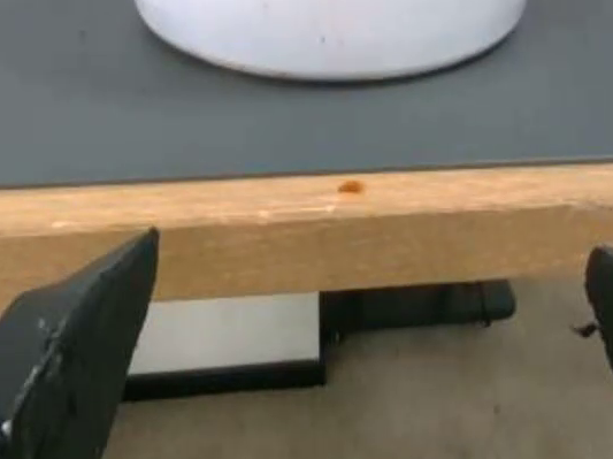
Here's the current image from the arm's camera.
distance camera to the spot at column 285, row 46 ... 7.8 inches
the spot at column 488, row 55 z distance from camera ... 9.0 inches
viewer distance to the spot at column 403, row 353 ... 46.2 inches
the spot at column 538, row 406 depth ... 42.1 inches
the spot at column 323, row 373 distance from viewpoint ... 44.2 inches
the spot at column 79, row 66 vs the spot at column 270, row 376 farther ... The spot at column 270, row 376
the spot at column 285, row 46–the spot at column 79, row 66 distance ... 3.4 inches
